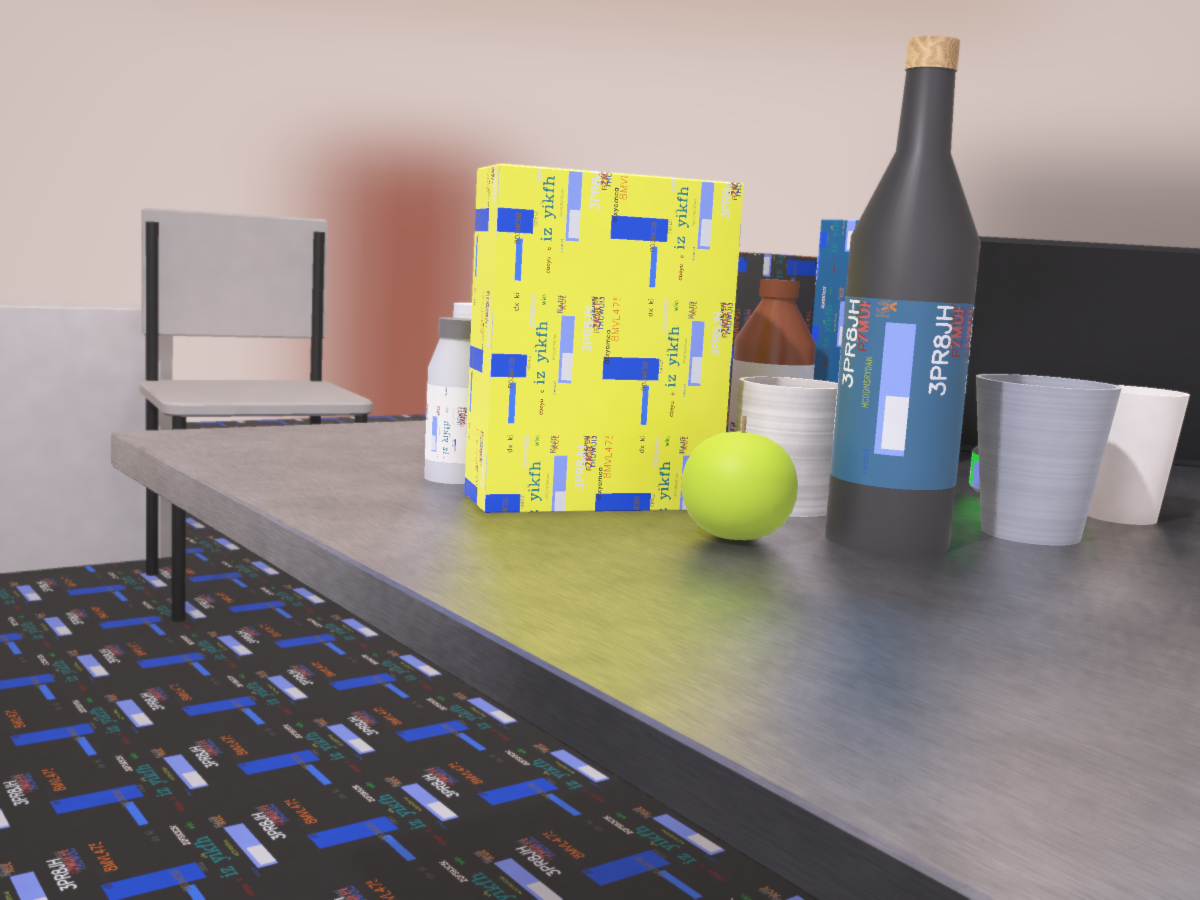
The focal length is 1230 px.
Query: So is point <806, 310> further from the camera than 2000 millimetres, would you say?
Result: No
Query: At what distance from the camera does the box near <597, 336> appear? A rough figure will do. Reply in plain English.
Result: Close to 788 millimetres.
Query: How far does the cup near <1040, 454> lie from the point of view of this shot? A rough figure will do. Reply in plain English.
Result: Maybe 769 millimetres.
Query: distance from camera to point <984, 349>? A rough figure will do. Reply in plain English.
Result: 1107 millimetres from the camera.
